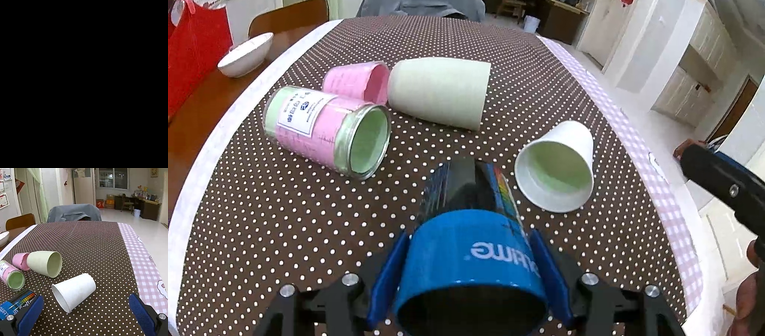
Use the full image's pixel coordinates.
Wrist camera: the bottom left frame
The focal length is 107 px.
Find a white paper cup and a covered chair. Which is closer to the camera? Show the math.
White paper cup: pixel (75, 291), depth ≈ 21.4 cm
Covered chair: pixel (74, 213), depth ≈ 89.6 cm
Comparison: 21.4 < 89.6
Closer: white paper cup
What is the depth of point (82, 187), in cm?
290.2
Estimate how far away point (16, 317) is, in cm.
6.7
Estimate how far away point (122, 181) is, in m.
3.430
